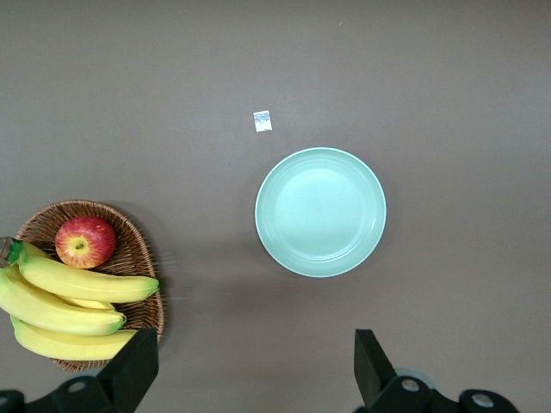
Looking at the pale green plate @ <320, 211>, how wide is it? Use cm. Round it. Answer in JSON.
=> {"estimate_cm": 20}
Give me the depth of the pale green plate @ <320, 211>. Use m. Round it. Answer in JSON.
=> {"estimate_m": 0.52}
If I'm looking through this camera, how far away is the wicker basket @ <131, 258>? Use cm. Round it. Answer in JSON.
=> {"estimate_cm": 51}
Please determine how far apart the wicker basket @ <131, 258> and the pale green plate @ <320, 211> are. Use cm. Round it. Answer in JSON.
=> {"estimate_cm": 30}
